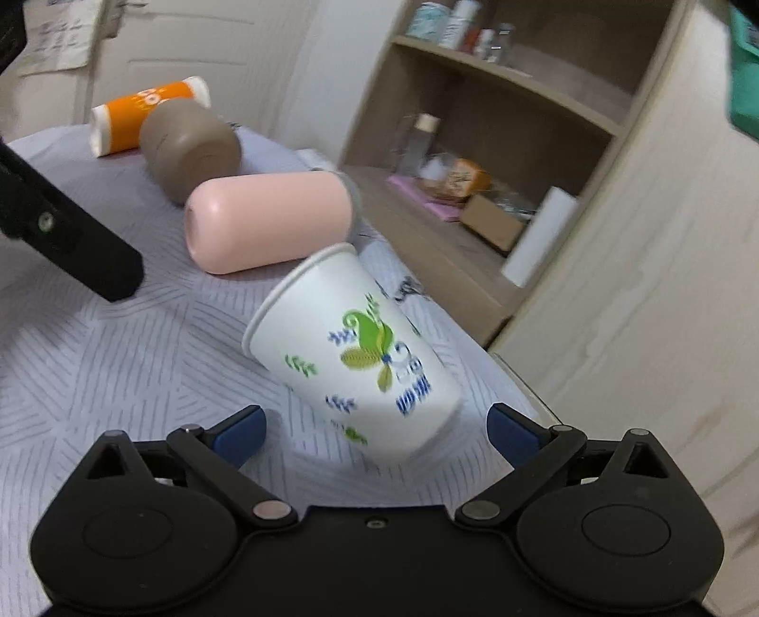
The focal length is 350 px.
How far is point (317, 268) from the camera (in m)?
0.126
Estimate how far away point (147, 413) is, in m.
0.128
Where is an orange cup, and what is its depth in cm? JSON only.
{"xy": [117, 121], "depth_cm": 24.1}
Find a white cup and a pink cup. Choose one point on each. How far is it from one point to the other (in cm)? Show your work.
White cup: pixel (328, 331), depth ≈ 12.6 cm
Pink cup: pixel (241, 221), depth ≈ 17.9 cm
Offset in the image plane ≈ 8.2 cm
Depth offset = 17.9 − 12.6 = 5.3 cm
Distance = √(offset in the image plane² + depth offset²) = √(8.2² + 5.3²) = 9.8 cm
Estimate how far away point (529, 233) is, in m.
0.526
